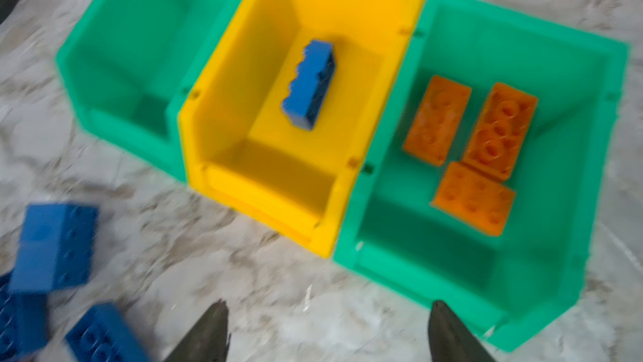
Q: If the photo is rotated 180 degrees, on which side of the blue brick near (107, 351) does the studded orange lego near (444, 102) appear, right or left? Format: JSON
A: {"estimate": "left"}
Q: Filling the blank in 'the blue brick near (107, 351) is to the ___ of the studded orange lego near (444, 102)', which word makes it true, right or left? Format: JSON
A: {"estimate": "left"}
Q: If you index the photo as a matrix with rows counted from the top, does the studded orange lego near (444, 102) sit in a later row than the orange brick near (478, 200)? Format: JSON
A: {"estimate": "no"}
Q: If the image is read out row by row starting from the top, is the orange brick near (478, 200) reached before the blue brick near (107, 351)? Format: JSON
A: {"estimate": "yes"}
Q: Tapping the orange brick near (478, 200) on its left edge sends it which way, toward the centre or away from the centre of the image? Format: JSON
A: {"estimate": "away from the centre"}
